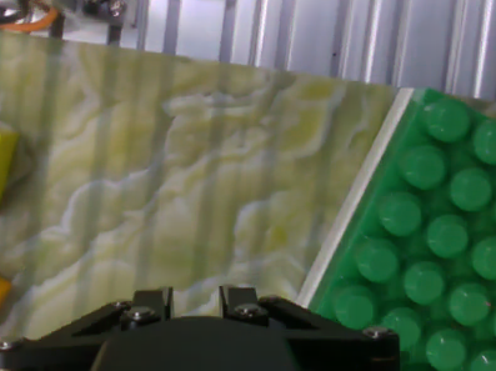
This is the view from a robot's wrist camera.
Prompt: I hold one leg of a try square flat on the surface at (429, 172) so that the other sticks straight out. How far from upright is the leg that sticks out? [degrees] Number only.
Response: 7

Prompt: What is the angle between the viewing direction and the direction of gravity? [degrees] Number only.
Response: 8

